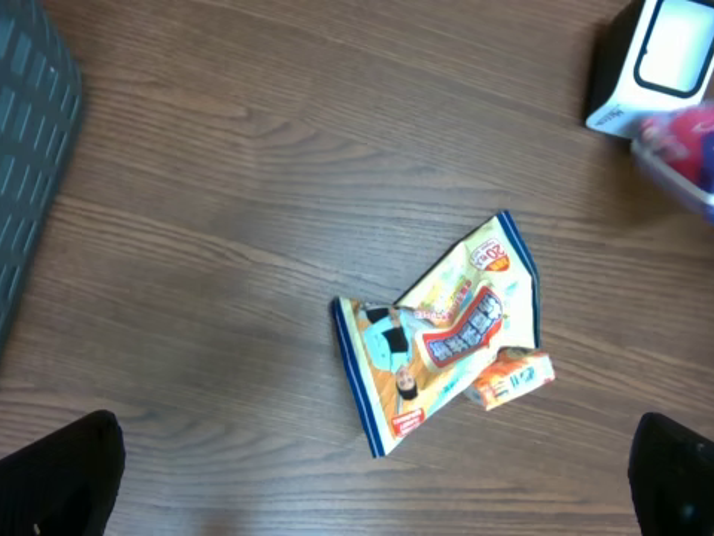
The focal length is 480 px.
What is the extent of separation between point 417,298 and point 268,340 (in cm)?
14.3

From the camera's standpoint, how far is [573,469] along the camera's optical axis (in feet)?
1.58

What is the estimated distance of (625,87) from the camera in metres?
0.44

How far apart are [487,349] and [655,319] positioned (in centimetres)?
23.3

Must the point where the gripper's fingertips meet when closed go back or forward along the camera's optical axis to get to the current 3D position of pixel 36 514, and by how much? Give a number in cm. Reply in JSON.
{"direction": "back", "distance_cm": 2.0}

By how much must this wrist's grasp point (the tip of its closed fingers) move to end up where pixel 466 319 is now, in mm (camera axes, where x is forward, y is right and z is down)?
(332, 96, 12)

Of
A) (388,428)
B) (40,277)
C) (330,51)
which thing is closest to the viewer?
(388,428)

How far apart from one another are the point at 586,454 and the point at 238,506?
0.35 m

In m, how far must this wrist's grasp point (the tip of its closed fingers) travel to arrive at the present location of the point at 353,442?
0.38

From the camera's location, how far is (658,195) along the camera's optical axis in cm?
50.8

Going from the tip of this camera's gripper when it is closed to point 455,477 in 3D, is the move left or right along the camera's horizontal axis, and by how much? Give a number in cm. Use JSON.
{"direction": "right", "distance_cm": 9.4}

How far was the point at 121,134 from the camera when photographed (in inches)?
17.09

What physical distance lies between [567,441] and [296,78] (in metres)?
0.45

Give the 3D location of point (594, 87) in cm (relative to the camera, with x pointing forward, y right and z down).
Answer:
(49.6, 24.8, -18.9)

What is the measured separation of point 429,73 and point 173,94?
0.24m

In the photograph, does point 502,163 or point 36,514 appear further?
point 502,163

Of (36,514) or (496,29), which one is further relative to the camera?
(496,29)

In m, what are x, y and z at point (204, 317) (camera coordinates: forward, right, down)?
(0.438, -0.137, 0.045)

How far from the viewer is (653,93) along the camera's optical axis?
1.441ft

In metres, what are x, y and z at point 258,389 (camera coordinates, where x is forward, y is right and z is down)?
(0.442, -0.090, 0.111)

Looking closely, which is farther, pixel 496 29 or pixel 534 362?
pixel 496 29

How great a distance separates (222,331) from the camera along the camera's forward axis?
0.44m

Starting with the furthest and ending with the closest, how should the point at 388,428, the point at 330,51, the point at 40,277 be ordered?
the point at 330,51 > the point at 40,277 > the point at 388,428

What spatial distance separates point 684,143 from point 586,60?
0.15 metres

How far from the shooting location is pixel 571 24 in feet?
1.65

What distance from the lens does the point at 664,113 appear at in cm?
44.7

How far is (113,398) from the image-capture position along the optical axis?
425 millimetres
